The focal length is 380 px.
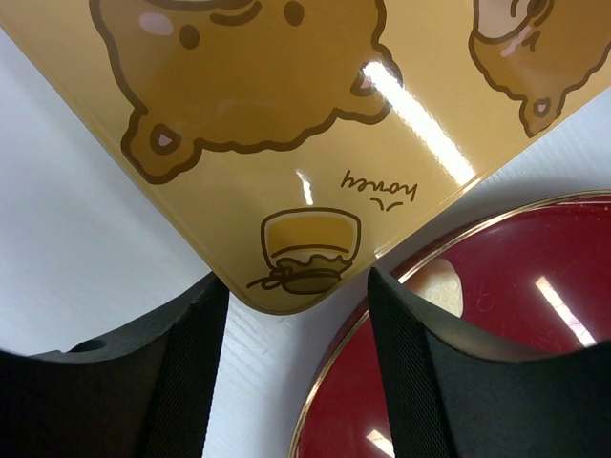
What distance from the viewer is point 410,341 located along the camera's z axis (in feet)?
0.302

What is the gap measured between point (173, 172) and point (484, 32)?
0.328 feet

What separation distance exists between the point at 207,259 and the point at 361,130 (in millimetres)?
60

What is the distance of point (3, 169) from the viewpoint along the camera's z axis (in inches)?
6.06

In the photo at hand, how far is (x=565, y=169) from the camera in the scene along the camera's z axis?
0.624 feet

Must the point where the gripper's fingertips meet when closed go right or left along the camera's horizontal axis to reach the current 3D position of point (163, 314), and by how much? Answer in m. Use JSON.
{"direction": "left", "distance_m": 0.033}

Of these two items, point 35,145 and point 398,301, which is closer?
point 398,301

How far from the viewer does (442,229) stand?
18.8cm

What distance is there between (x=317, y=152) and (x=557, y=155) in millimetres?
147

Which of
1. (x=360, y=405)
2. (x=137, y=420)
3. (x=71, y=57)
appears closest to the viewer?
(x=137, y=420)

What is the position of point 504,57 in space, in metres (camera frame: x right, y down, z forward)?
(0.060, -0.052, 0.112)

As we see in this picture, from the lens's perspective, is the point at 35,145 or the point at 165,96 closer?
the point at 165,96

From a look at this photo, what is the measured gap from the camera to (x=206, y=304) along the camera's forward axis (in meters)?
0.113

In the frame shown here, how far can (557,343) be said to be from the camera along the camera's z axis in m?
0.209

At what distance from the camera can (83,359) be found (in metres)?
0.063

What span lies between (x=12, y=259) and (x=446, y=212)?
0.660 feet

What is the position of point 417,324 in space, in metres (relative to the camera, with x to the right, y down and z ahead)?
(0.026, 0.022, 0.089)

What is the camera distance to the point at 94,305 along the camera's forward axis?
171 millimetres

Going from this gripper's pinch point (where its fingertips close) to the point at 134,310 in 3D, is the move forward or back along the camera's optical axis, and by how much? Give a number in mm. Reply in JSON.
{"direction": "forward", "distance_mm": 25}

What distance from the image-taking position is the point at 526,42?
0.367 ft

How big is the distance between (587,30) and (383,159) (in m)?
0.074

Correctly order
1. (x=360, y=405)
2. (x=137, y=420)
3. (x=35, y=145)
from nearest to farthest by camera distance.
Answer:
(x=137, y=420)
(x=35, y=145)
(x=360, y=405)

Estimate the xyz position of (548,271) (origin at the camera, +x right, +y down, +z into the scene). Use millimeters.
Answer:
(129, 22, 199)

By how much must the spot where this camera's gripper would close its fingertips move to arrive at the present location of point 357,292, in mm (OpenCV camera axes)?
(29, 13, 40)

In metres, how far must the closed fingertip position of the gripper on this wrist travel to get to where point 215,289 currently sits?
0.037

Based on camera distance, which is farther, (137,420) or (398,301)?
(398,301)

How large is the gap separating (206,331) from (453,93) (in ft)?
0.339
